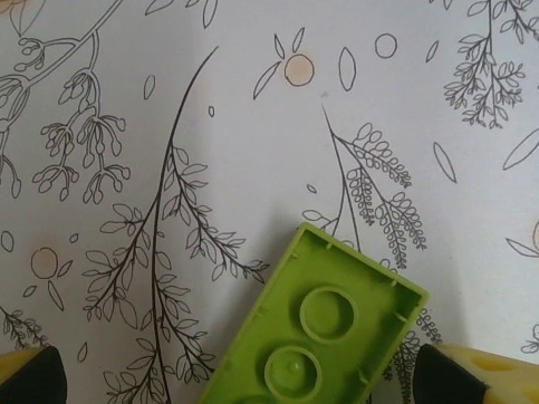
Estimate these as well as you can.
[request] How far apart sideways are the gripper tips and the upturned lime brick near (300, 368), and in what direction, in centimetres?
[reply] 1.4 centimetres right, approximately.
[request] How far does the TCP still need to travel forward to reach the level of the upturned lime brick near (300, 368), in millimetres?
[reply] Looks like 6 millimetres.
